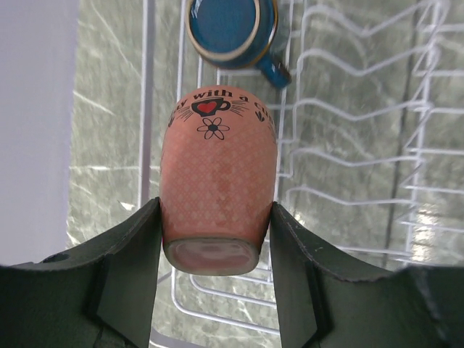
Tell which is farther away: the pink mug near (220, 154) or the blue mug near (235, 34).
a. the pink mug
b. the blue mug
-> b
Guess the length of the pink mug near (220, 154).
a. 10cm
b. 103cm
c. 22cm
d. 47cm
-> a
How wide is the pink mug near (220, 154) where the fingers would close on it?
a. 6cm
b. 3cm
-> a
